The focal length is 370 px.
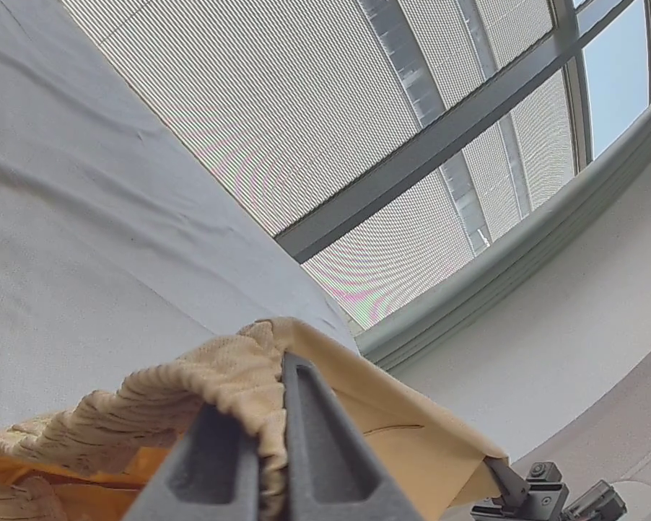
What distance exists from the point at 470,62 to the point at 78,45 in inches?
57.60

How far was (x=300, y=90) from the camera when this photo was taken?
1.22m

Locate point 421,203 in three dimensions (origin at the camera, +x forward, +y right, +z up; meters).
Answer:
(1.656, 0.427, 0.239)

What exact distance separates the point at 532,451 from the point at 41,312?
2168mm

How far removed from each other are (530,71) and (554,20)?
0.36 meters

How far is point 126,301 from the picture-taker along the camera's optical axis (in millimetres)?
436

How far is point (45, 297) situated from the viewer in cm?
31.3

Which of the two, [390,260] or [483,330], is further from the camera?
[483,330]

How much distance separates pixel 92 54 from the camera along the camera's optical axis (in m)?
0.70

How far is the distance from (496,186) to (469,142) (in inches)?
16.95

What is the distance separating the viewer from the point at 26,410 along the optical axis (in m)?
0.24

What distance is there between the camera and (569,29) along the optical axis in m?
1.41

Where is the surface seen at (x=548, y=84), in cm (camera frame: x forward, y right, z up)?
(157.5, 111.7, 77.9)

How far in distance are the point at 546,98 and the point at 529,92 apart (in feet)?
0.94

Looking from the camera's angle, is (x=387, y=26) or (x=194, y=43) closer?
(x=194, y=43)

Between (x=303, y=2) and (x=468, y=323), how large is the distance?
6.190 feet

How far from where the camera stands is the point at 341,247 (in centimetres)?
162.6

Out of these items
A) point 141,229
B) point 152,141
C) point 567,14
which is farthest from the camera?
point 567,14

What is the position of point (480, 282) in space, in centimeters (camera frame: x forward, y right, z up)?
(198.2, 81.6, -13.7)

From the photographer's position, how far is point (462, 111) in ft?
4.90

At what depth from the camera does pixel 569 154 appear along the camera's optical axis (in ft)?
6.44

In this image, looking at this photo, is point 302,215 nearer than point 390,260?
Yes

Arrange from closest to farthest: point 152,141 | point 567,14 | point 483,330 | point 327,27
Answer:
point 152,141 → point 327,27 → point 567,14 → point 483,330
